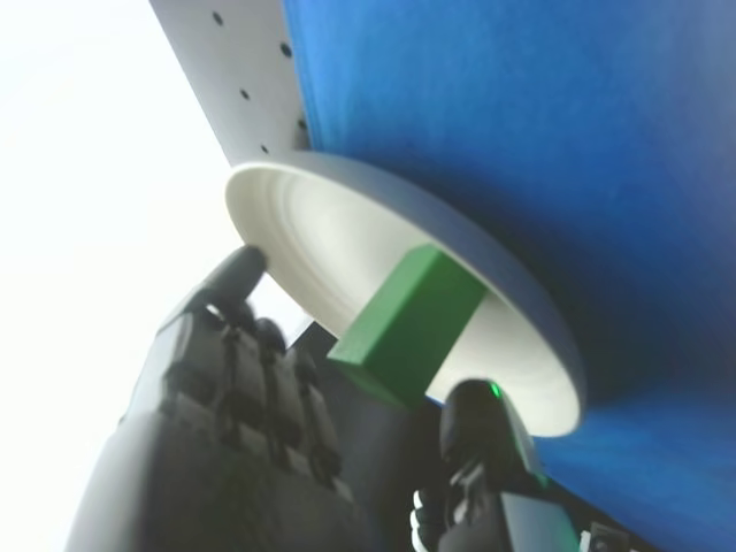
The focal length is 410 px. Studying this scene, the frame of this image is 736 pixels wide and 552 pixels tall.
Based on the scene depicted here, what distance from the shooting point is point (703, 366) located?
0.103 metres

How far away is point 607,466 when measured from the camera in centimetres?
21.8

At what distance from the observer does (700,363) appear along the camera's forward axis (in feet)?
0.338

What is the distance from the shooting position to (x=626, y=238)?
85 millimetres
